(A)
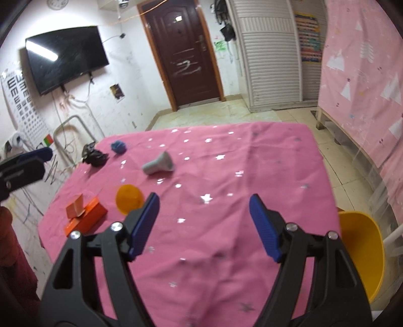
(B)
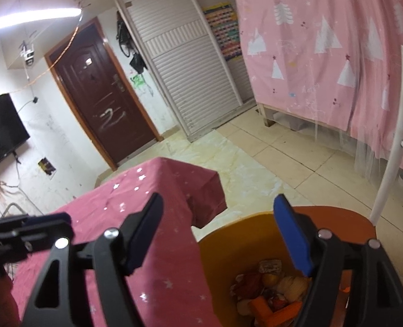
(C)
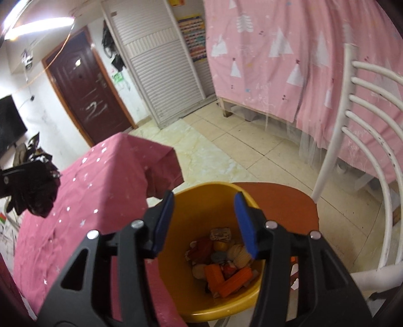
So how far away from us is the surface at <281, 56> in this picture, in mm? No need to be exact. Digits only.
754
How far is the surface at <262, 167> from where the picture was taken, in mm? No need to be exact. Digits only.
1078
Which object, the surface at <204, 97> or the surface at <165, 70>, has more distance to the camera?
surface at <204, 97>
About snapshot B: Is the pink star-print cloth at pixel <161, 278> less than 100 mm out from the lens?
No
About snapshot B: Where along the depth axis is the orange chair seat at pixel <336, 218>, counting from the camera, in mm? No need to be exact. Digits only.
396
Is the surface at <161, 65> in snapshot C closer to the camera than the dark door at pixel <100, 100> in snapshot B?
Yes
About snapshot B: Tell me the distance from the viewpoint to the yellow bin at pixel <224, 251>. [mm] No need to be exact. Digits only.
333
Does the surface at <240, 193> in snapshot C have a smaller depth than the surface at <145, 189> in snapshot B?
Yes
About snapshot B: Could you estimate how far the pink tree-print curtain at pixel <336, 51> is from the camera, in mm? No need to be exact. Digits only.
653
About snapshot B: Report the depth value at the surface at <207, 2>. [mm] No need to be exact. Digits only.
1514
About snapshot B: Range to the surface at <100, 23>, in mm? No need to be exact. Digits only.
1674
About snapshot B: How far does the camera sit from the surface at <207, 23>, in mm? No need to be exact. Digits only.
1593
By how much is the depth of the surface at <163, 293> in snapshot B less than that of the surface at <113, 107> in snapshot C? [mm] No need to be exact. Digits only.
1960
